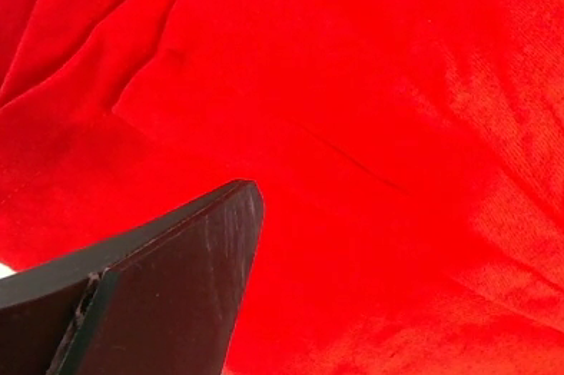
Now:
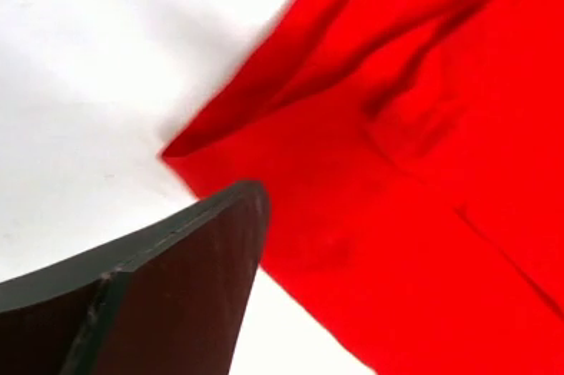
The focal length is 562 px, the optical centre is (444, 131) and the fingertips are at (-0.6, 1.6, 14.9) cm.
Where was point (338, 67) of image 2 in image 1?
[64, 46]
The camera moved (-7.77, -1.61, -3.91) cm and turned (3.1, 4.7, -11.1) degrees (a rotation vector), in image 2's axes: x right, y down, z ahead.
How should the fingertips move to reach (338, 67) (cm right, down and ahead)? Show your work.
Same point in image 1: (64, 46)
Lens distortion: small
Without the rotation = (64, 46) rotated by (-3.1, -4.7, 11.1) degrees = (20, -7)
Shift in x = 20 - 338 = -318 px
Pixels from centre = 20 - 444 = -424 px
Depth = (focal length × move right - pixels from centre × move ahead) / shift = (562 × (-7.77) - (-424) × (-3.91)) / (-318) = (-4366.74 - 1657.84) / (-318) = -6024.58 / (-318) = 18.9 cm
Right of the camera = (x - centre x) × depth / focal length = (338 - 444) × 18.9 / 562 = -3.6 cm
Down from the camera = (y - centre y) × depth / focal length = (67 - 131) × 18.9 / 562 = -2.2 cm
Offset = (right, down, depth) - fingertips = (-3.6, -2.2, 18.9) - (-0.6, 1.6, 14.9) = (-3.0, -3.8, 4.0) cm
Would closing now pinch that exact spot? no
